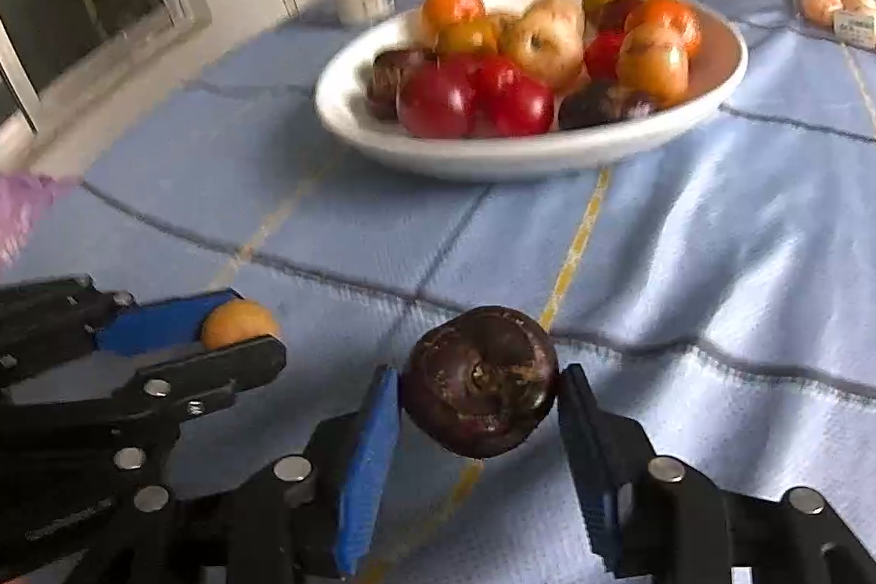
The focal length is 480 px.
Suppose a bug flipped the camera feed horizontally. Would the dark purple fruit at pixel (481, 394) then show up to the left or right of the tan fruit at pixel (240, 324)?
Answer:
left
Which way should the tan fruit at pixel (240, 324) slide to reach the farther side edge of the photo, left or right?
Answer:
right
